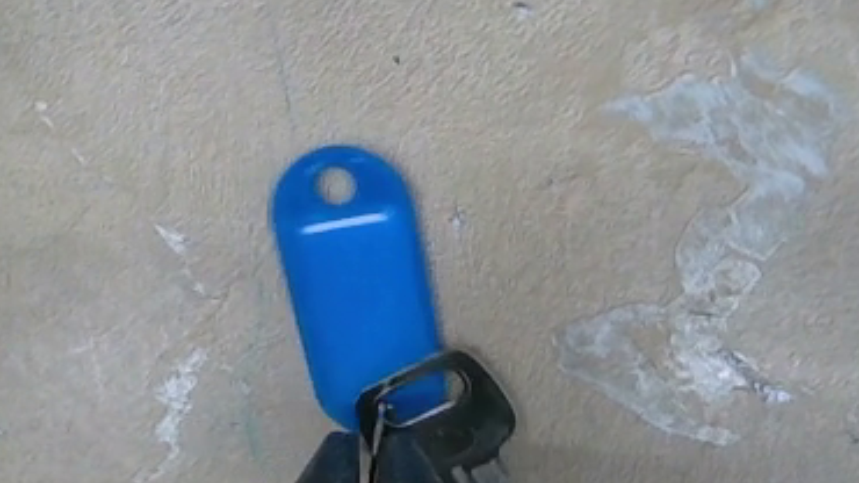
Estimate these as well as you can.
- Tell me the actual length of the blue plastic tag located at (349, 275). Measure in centimeters.
- About 3.7 centimeters.
- Does the blue plastic tag located at (349, 275) measure wider than 5 centimeters across?
- No.
- What depth would a depth sensor at the camera report for the small dark key located at (465, 419)? Measure in centimeters.
- About 14.8 centimeters.
- Find the depth of the blue plastic tag located at (349, 275). Measure in centimeters.
- About 14.1 centimeters.
